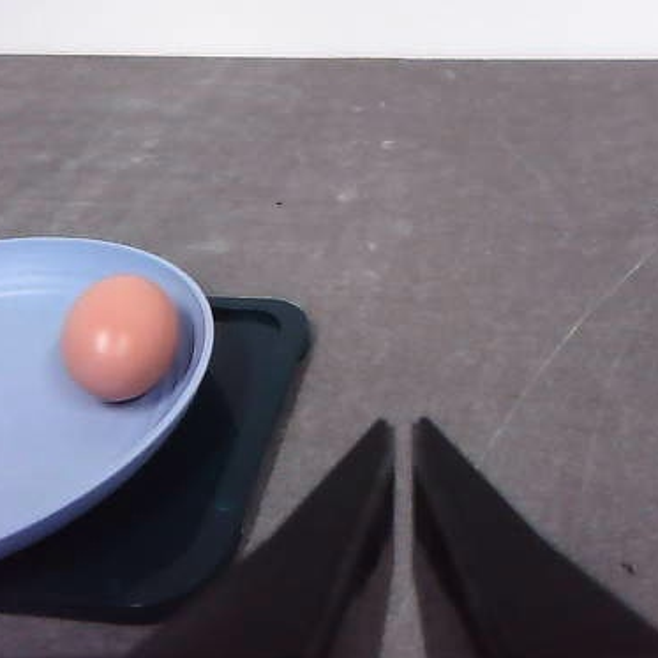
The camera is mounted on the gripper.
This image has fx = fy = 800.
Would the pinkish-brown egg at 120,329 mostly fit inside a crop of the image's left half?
yes

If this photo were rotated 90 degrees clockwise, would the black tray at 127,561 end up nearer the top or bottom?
top

